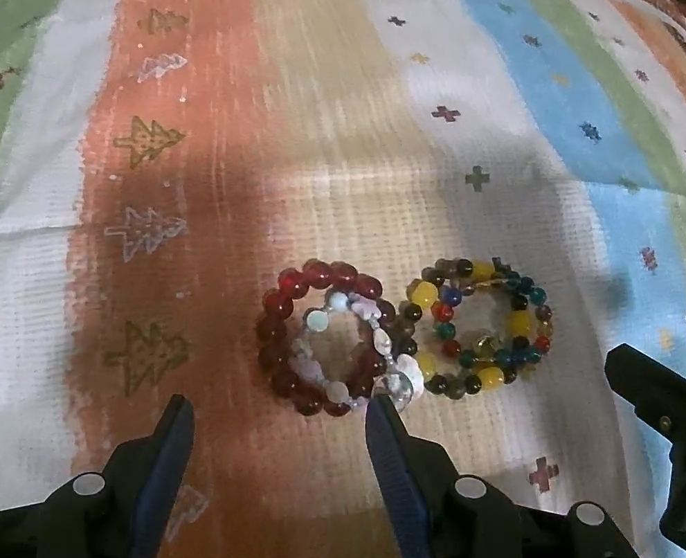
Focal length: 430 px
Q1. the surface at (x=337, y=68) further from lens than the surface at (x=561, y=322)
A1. Yes

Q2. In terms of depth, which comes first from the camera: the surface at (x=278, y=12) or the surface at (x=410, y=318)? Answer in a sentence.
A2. Between the surface at (x=410, y=318) and the surface at (x=278, y=12), the nearer to the camera turns out to be the surface at (x=410, y=318).

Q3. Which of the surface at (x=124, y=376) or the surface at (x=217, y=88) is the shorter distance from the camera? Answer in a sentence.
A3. Checking the surface at (x=124, y=376) against the surface at (x=217, y=88), the one with less depth is the surface at (x=124, y=376).

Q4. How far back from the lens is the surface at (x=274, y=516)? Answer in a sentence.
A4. Looking through the camera, the surface at (x=274, y=516) is about 16.3 centimeters away.

